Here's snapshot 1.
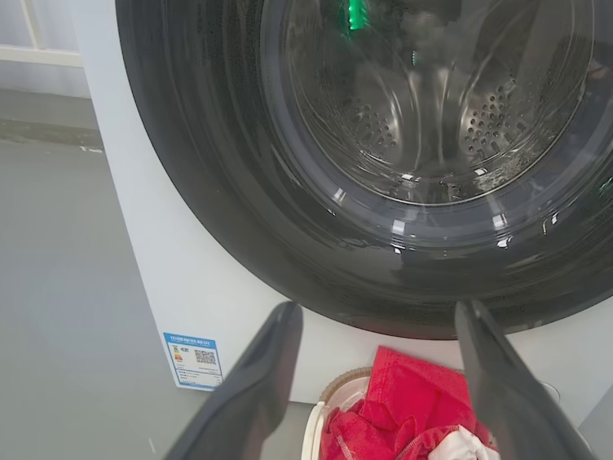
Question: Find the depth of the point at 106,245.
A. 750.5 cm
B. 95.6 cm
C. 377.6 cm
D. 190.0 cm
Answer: B

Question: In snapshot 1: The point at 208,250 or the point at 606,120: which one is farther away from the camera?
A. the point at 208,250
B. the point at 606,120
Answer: A

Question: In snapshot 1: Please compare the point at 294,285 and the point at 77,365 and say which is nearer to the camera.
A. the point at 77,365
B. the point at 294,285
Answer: B

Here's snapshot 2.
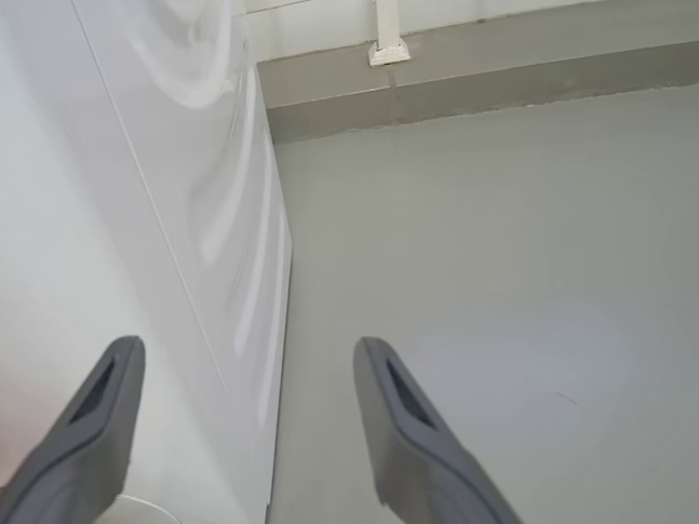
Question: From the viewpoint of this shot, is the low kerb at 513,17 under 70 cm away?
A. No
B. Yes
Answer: A

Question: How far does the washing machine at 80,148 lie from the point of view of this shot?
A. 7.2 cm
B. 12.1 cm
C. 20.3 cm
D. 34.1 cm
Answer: C

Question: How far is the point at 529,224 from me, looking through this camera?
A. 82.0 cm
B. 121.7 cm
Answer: A

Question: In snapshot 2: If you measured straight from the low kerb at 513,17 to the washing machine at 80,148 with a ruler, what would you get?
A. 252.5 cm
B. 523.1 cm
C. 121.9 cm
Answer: C

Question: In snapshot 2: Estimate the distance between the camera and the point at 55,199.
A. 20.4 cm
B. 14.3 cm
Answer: A

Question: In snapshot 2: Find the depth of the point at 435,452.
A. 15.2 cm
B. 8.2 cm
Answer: B

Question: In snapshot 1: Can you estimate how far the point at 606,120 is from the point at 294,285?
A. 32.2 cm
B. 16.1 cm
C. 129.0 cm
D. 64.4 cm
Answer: A

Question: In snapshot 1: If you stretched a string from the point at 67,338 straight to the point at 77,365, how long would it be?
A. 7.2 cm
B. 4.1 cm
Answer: A

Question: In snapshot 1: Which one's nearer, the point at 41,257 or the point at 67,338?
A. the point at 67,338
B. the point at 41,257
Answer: A

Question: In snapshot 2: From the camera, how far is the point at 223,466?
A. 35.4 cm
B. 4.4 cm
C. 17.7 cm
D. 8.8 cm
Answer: A

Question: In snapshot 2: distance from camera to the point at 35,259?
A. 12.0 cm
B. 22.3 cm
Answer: B

